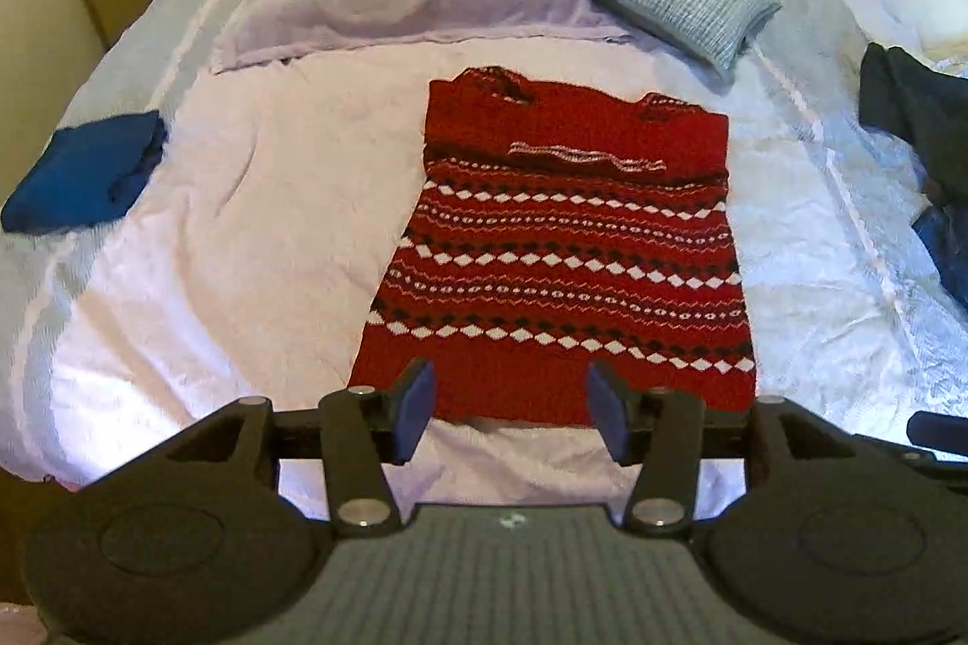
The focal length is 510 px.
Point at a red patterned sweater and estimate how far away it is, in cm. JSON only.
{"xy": [562, 262], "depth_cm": 53.8}
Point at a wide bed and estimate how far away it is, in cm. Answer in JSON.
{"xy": [205, 248], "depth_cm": 53.6}
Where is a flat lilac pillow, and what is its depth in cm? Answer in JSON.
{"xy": [387, 13], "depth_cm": 79.4}
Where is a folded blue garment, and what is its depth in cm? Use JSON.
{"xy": [83, 181], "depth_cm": 52.7}
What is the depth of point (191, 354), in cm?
44.6
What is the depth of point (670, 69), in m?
0.793
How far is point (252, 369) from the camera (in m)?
0.442
